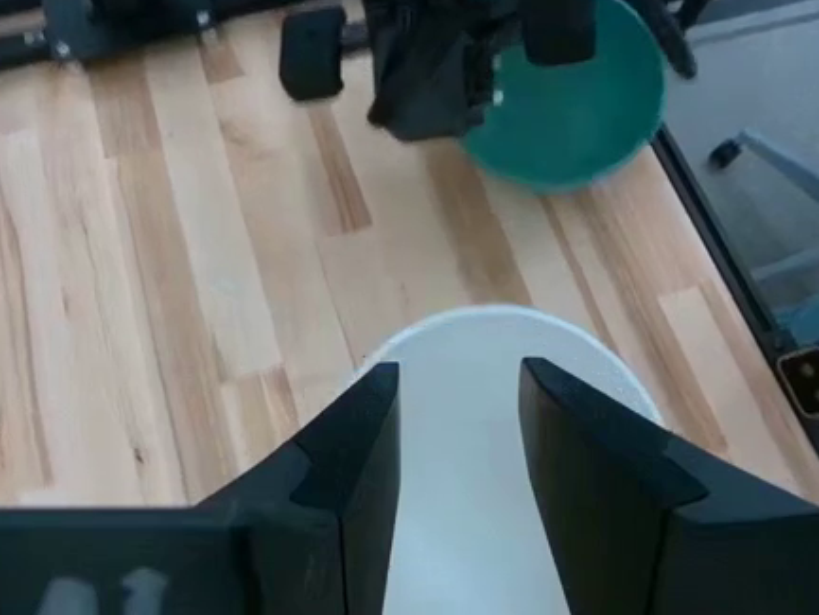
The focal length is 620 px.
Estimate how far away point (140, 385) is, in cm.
40.3
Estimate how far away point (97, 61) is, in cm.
49.1
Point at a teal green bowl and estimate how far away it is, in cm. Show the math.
Position in the image: (574, 122)
Edges: (474, 160), (659, 52)
Size in pixels = sqrt((659 - 474)**2 + (160 - 52)**2) = 214 px
Actual size ~ 14.9 cm
Distance = focal length * actual size / size in pixels = 620 * 14.9 / 214 = 43.2 cm
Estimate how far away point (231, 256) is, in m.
0.44
